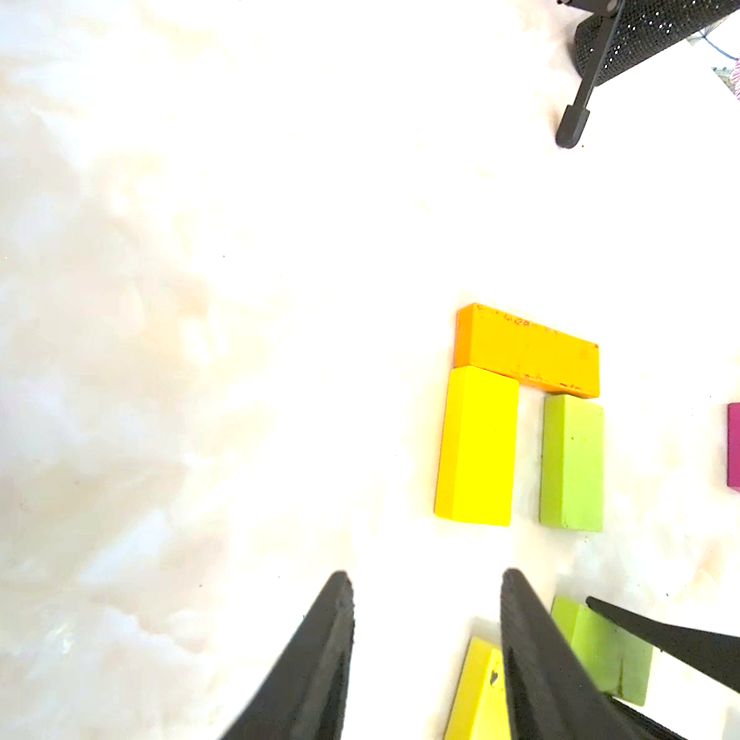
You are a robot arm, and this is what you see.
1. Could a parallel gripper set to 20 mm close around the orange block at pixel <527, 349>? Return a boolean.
False
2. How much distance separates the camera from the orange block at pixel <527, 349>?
Around 199 mm
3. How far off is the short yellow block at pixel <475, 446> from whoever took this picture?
Around 174 mm
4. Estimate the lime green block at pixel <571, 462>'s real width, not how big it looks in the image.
Around 33 mm
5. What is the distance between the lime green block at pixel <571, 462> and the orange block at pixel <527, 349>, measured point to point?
Around 56 mm
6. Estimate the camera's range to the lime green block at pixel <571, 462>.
Around 201 mm
